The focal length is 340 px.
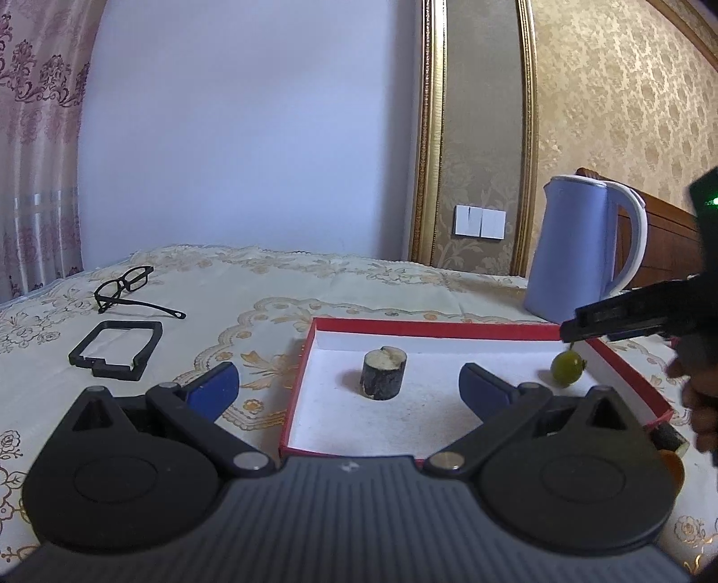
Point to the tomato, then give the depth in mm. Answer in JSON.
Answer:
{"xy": [566, 368], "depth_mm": 270}

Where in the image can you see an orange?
(673, 467)

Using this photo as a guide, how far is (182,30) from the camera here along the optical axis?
0.816 m

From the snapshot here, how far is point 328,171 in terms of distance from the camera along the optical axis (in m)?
0.995

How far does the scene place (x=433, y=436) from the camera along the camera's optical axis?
0.219m

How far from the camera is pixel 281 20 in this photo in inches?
33.23

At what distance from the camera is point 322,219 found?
103.3 centimetres

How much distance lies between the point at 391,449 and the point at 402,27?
46.63 inches

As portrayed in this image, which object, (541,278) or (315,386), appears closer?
(315,386)

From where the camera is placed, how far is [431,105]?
85.5 cm

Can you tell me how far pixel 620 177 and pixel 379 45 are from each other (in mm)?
1082

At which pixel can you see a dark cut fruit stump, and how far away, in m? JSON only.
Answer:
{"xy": [383, 375], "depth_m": 0.253}

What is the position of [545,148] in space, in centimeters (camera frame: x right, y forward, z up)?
(68.4, 95.6, 47.2)

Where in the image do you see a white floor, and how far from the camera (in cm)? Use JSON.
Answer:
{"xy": [426, 408], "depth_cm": 25.0}

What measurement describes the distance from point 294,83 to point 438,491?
1.110 m

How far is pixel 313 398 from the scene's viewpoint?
0.845 feet

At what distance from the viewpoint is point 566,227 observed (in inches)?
16.78

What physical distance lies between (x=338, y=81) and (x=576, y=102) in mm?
898

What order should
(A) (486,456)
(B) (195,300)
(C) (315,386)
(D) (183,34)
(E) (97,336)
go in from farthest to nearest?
(D) (183,34) → (B) (195,300) → (E) (97,336) → (C) (315,386) → (A) (486,456)

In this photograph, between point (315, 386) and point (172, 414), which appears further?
point (315, 386)

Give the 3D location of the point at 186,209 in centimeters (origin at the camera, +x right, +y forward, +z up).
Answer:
(-53.6, 99.3, 24.4)
